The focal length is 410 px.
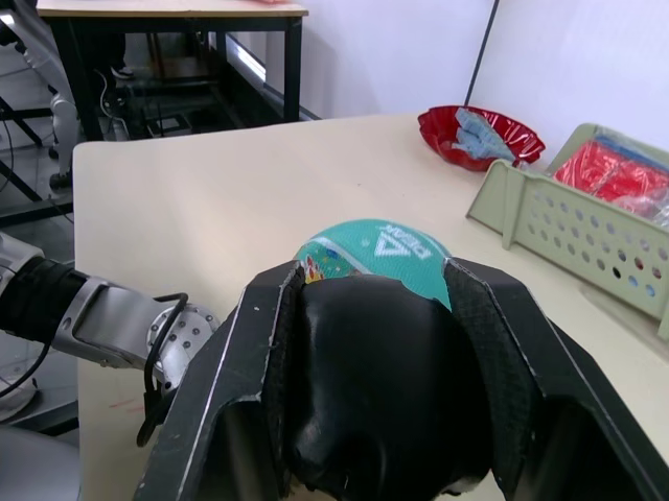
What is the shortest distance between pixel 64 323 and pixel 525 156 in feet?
2.280

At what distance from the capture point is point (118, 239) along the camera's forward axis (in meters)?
0.516

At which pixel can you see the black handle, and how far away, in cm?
[376,386], 6.7 cm

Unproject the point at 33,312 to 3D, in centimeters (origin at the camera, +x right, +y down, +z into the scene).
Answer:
(-22.2, 4.8, 29.6)

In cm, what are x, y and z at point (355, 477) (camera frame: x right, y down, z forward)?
(0.3, 3.6, 6.3)

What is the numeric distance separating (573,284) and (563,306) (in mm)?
46

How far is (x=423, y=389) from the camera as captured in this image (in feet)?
0.222

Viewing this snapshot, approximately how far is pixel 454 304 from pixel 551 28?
0.910m

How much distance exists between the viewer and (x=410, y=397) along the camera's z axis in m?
0.067

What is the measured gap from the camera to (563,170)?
2.055ft

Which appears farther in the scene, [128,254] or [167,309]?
[128,254]

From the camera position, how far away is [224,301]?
17.66 inches

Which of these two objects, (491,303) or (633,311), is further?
(633,311)

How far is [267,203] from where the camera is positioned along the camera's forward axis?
1.959 feet

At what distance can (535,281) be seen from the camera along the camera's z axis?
1.646 ft

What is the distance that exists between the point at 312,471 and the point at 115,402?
37.0cm

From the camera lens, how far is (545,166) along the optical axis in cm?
68.1

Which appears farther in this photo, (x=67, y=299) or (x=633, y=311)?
(x=633, y=311)
